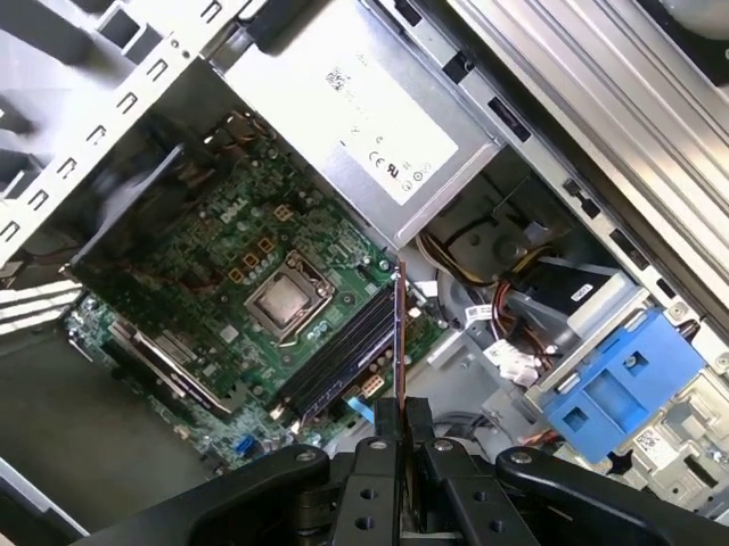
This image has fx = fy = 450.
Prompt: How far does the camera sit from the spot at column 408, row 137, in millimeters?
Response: Roughly 234 mm.

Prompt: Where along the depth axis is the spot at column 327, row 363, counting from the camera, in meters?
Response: Close to 0.388 m.

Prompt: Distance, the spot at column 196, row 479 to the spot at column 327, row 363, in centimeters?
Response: It comes to 14.8 cm.

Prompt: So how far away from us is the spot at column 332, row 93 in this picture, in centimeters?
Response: About 23.1 cm from the camera.

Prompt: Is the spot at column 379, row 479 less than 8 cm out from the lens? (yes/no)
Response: No.

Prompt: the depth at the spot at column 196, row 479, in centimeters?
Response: The spot at column 196, row 479 sits about 38.0 cm away.

